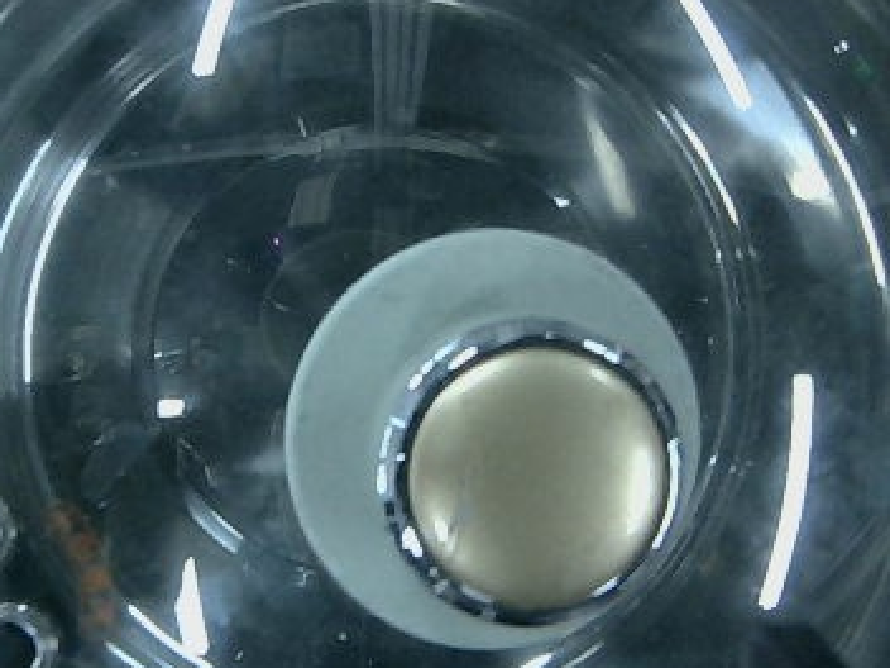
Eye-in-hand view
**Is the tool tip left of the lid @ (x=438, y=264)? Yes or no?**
Yes

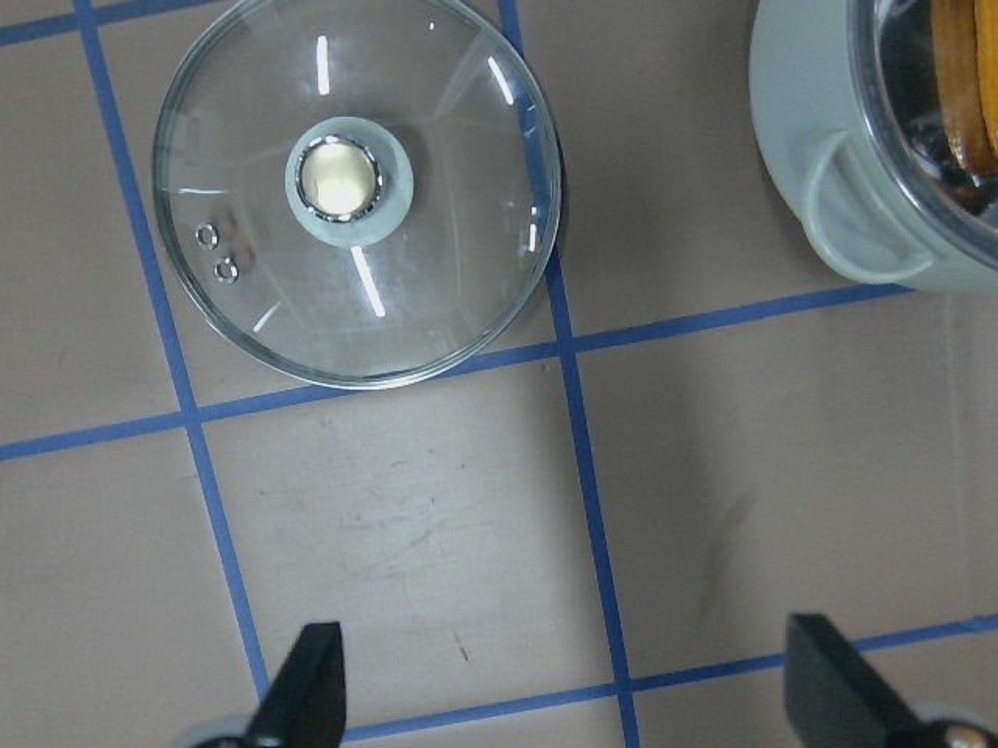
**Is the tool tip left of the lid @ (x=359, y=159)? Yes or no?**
No

